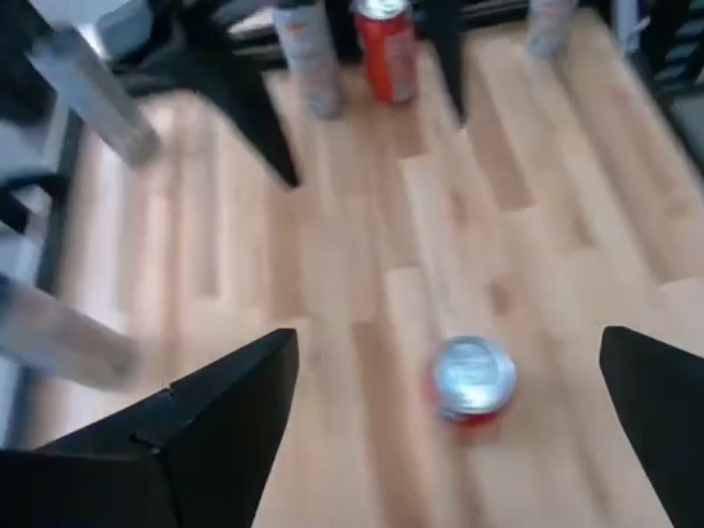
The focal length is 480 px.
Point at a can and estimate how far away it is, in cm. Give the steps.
Position in the image: (386, 53)
Endpoints: (365, 54), (415, 45)
Apparent size = √((415 − 365)² + (54 − 45)²) = 51 px
True size ≈ 5.9 cm
Depth = focal length × true size ÷ apparent size = 480 × 5.9 ÷ 51 = 55.5 cm
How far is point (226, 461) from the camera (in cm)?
7.4
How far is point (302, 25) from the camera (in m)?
0.495
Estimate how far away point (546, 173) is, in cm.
54.3
